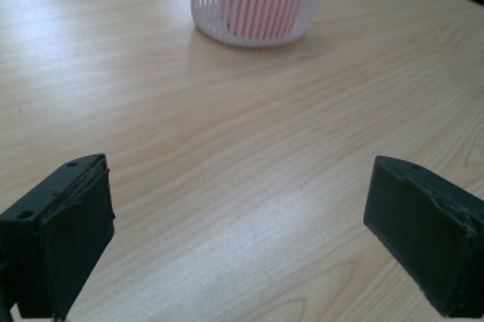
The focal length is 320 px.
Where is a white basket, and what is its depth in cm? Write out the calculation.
Location: (255, 24)
Edge pixels: (196, 23), (308, 23)
Apparent size = 308 - 196 = 112 px
Physical size ≈ 10.9 cm
Distance = focal length * physical size / apparent size = 320 * 10.9 / 112 = 31.1 cm
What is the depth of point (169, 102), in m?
0.248
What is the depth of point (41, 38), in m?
0.284
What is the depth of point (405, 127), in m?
0.263
